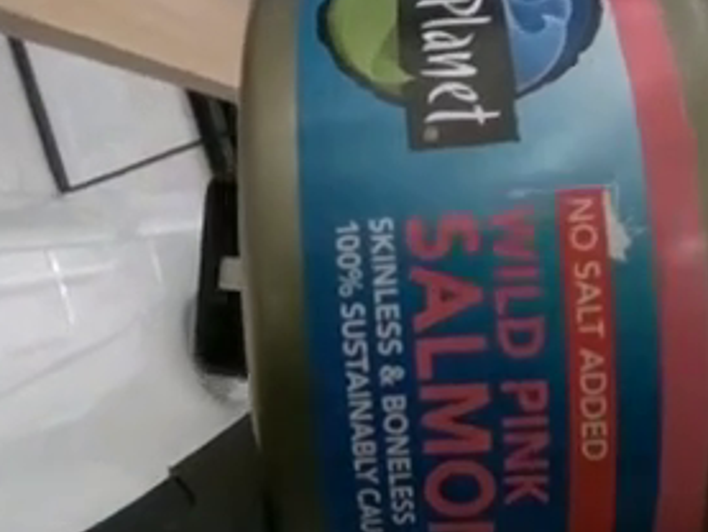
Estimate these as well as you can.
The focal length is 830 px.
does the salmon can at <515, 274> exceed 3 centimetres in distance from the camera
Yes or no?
Yes.
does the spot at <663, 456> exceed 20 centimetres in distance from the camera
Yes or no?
No.
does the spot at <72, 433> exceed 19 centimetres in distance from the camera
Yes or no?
Yes.
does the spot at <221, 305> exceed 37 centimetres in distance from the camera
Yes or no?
No.
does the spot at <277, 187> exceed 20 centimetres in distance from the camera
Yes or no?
No.
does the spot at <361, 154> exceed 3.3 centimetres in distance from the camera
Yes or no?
Yes.
